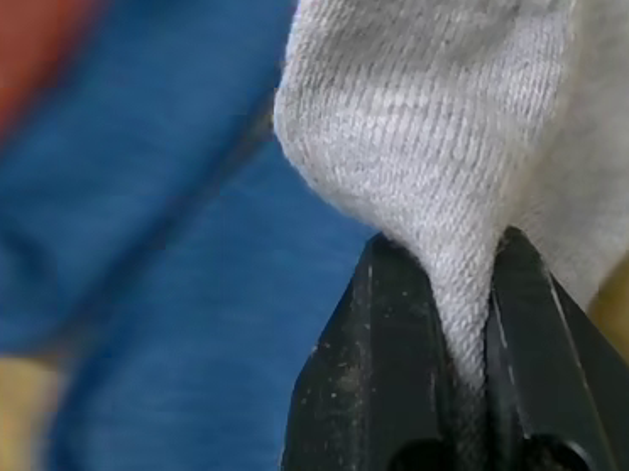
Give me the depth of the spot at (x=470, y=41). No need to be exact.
3 inches

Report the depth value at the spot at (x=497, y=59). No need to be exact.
3 inches

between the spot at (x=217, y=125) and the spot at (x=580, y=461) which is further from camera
The spot at (x=217, y=125)

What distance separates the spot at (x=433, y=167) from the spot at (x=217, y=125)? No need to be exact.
4 inches

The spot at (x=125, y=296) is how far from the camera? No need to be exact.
7 inches

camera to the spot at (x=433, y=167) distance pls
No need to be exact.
3 inches

